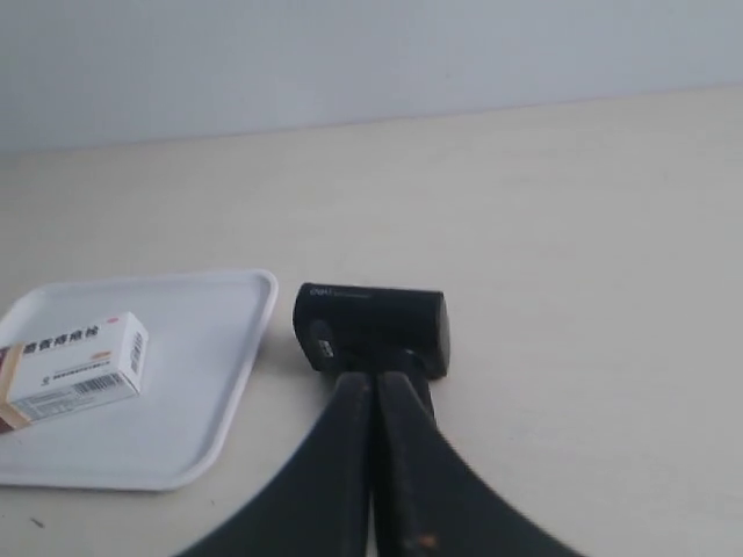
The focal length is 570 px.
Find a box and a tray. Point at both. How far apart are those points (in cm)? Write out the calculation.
Box: at (84, 368), depth ≈ 41.5 cm
Tray: at (153, 441), depth ≈ 39.0 cm
Gap in the image plane ≈ 7.4 cm
Depth gap = 41.5 − 39.0 = 2.5 cm
Straight-line distance = √(gap in the image plane² + depth gap²) = √(7.4² + 2.5²) = 7.8 cm
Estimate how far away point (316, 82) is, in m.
0.629
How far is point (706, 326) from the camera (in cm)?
36.6
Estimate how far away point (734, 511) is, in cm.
28.4
